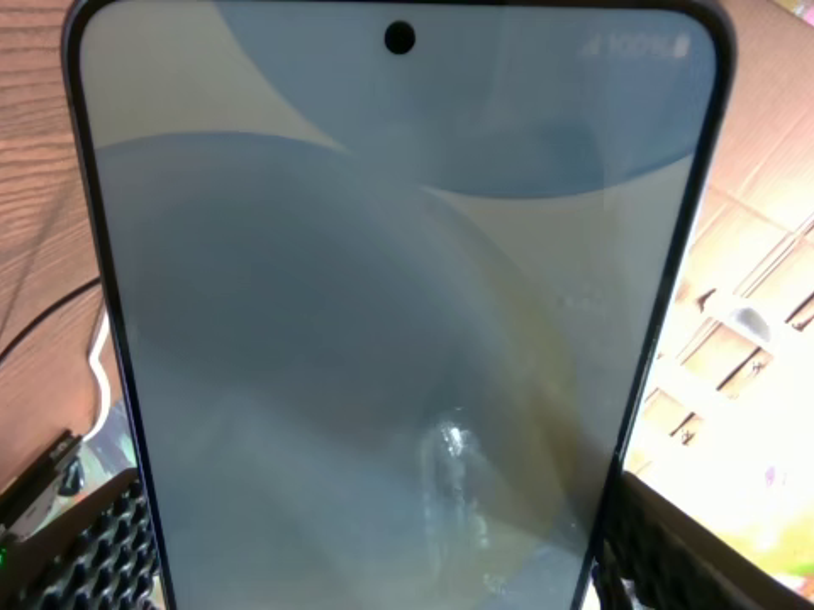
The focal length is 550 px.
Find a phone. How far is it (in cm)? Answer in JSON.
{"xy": [395, 177], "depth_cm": 6.8}
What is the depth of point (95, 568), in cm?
8.3
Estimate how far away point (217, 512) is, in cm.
9.2
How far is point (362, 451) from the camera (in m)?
0.086
